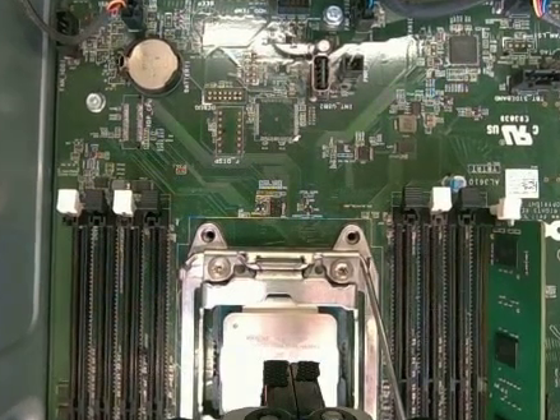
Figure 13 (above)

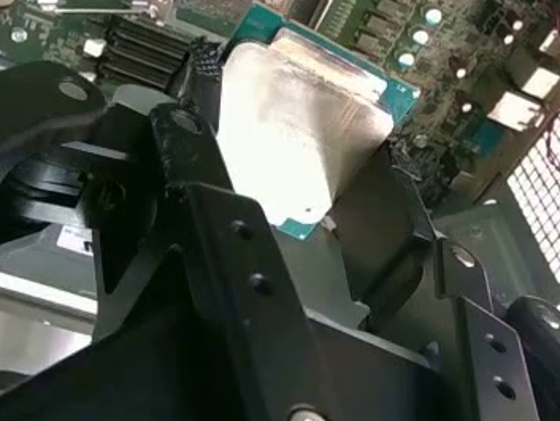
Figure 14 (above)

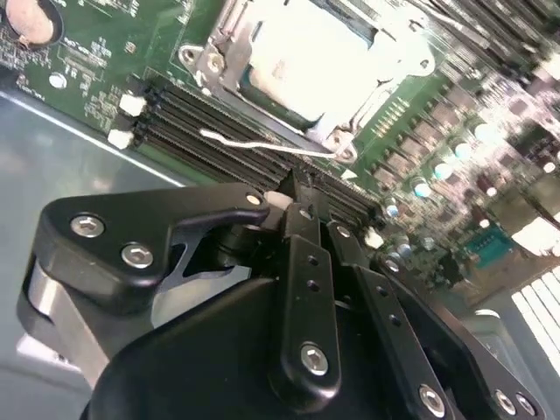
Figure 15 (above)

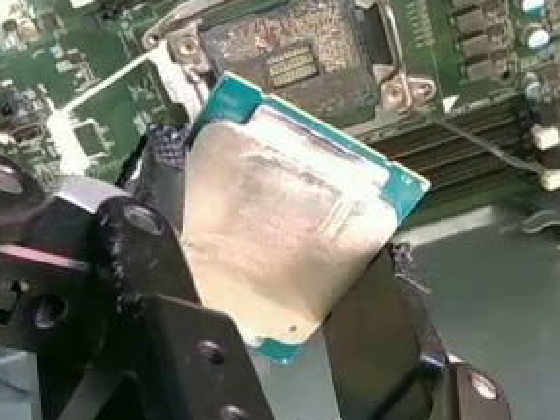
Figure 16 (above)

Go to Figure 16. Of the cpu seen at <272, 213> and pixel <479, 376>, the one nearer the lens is pixel <479, 376>.
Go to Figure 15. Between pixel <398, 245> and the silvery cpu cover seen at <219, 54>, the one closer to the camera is the silvery cpu cover seen at <219, 54>.
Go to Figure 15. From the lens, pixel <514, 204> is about 7 inches away.
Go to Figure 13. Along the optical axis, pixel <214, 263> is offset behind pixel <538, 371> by 1 inch.
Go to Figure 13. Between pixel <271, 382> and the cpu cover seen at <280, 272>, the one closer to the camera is pixel <271, 382>.
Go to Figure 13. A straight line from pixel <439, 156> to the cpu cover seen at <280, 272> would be 3 inches long.
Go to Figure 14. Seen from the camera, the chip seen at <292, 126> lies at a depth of 6 inches.
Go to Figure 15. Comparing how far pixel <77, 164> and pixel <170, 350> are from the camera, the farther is pixel <77, 164>.
